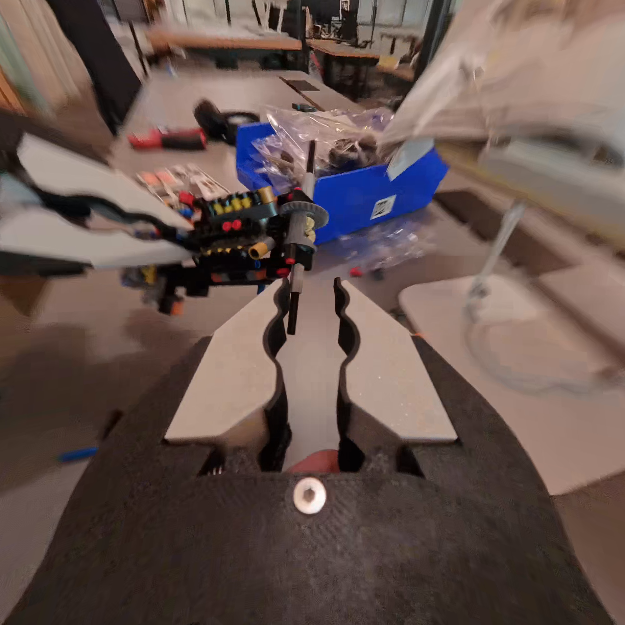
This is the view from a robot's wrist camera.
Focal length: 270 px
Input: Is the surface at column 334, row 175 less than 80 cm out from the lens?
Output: yes
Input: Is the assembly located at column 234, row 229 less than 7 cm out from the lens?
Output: no
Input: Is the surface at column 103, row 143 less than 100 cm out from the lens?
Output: no
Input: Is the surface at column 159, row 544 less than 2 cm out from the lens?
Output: no
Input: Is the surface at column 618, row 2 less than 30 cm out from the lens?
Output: yes
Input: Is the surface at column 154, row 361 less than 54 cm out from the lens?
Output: yes
